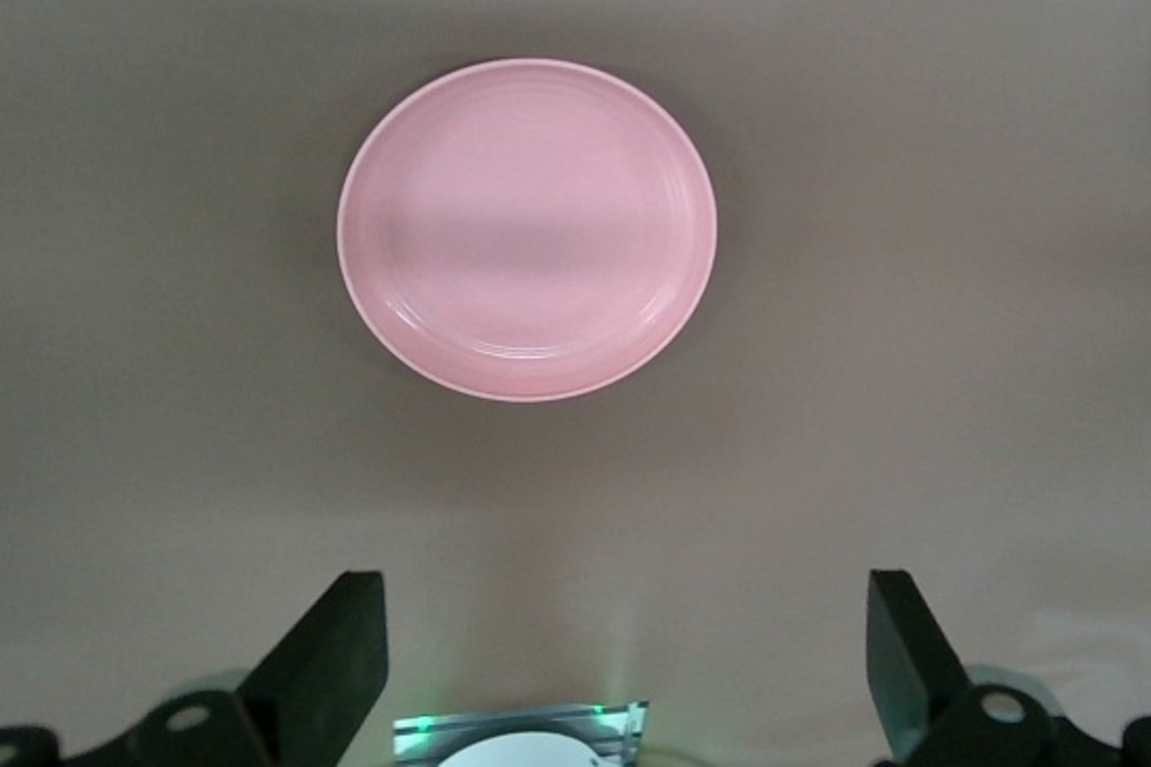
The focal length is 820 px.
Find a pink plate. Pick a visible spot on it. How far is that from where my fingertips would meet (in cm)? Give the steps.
Where the fingertips would meet: at (629, 587), depth ≈ 16.4 cm
Pink plate: at (528, 215), depth ≈ 45.1 cm
Ahead = object depth - fingertip depth = 45.1 - 16.4 = 28.7 cm
Right of the fingertips ≈ -7.4 cm
Down from the fingertips ≈ -9.7 cm
Distance = sqrt(ahead^2 + right^2 + down^2) = sqrt(28.7^2 + (-7.4)^2 + (-9.7)^2) = 31.2 cm
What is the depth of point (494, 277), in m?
0.46
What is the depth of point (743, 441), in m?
0.56
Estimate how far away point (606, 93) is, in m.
0.42
